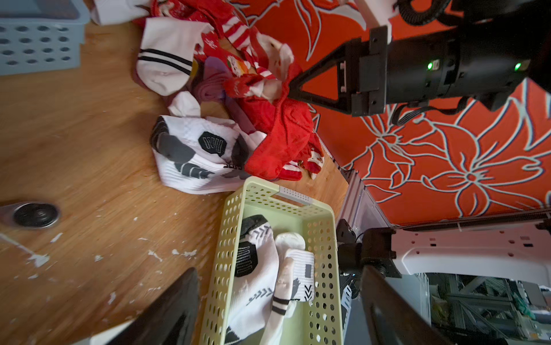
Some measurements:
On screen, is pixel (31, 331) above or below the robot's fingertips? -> below
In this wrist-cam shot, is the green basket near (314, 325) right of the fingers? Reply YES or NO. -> YES
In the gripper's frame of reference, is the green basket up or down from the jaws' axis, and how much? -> 294mm down
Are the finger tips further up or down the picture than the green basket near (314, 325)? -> up
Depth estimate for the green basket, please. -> ~336mm
